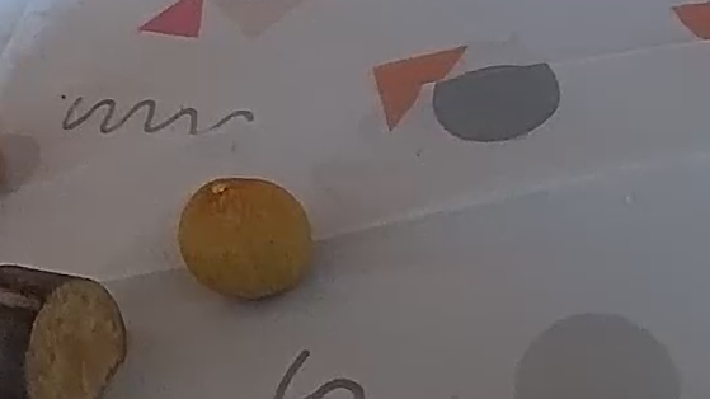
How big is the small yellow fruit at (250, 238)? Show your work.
True size ~ 2.7 cm
Edge pixels: (178, 238), (311, 238)
Size in the image = 311 - 178 = 133 px
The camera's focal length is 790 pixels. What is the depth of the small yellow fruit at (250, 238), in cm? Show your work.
Depth = focal length * true size / size in the image = 790 * 2.7 / 133 = 16.0 cm
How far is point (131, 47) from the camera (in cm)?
22.9
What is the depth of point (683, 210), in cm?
15.3
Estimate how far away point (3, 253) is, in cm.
18.6
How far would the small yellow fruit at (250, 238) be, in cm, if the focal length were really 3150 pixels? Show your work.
Depth = focal length * true size / size in the image = 3150 * 2.7 / 133 = 63.9 cm
